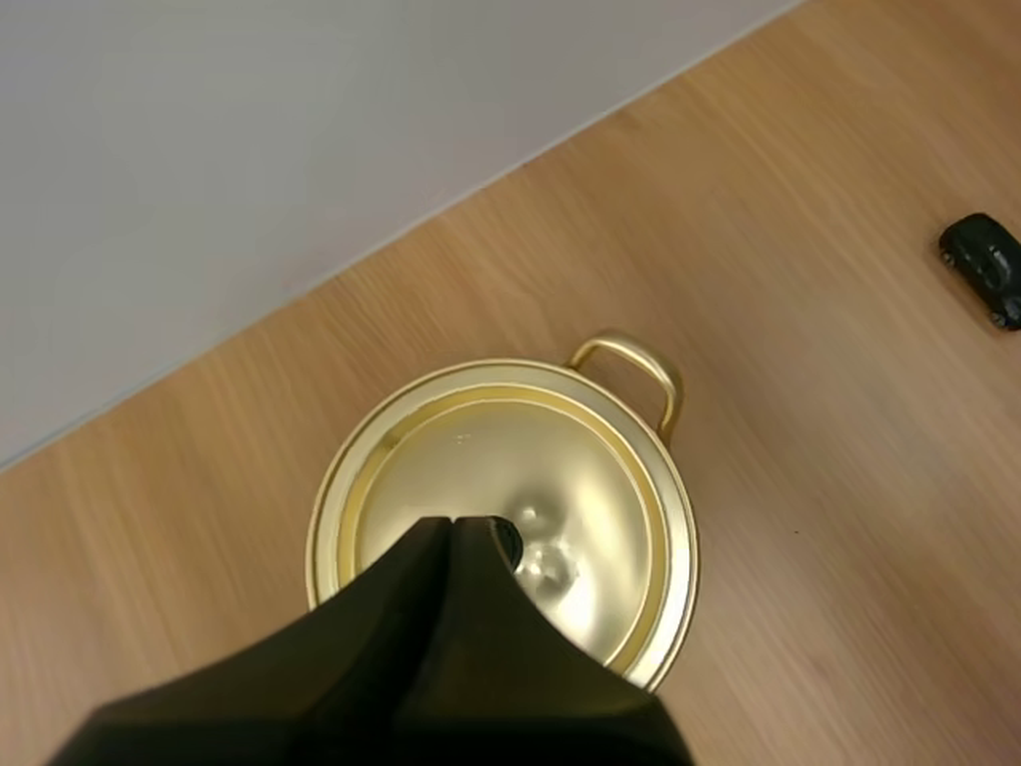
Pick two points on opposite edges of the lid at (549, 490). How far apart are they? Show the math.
Physical span ≈ 16.0 cm
Endpoints: (346, 440), (694, 527)
Span in pixels = √((694 − 346)² + (527 − 440)²) = 359 px
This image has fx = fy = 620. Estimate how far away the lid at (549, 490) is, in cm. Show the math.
Distance from the camera = focal length × physical span / span in pixels = 620 × 16.0 / 359 = 27.6 cm
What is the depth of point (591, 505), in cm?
27.2
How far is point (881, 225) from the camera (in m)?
0.36
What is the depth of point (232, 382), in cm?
37.2
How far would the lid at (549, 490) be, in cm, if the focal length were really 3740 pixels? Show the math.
Distance from the camera = focal length × physical span / span in pixels = 3740 × 16.0 / 359 = 166.7 cm
